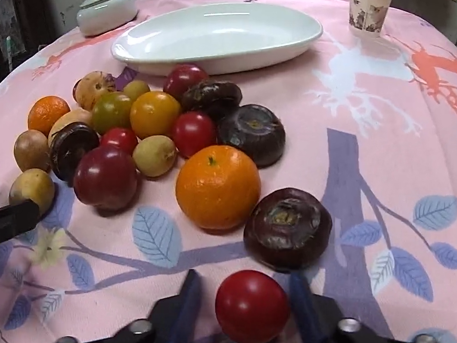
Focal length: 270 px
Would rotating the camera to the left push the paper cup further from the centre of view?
yes

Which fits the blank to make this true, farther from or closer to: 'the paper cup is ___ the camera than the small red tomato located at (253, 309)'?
farther from

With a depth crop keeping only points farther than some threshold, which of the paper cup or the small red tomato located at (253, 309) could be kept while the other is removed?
the paper cup

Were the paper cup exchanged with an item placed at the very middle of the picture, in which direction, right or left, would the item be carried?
right

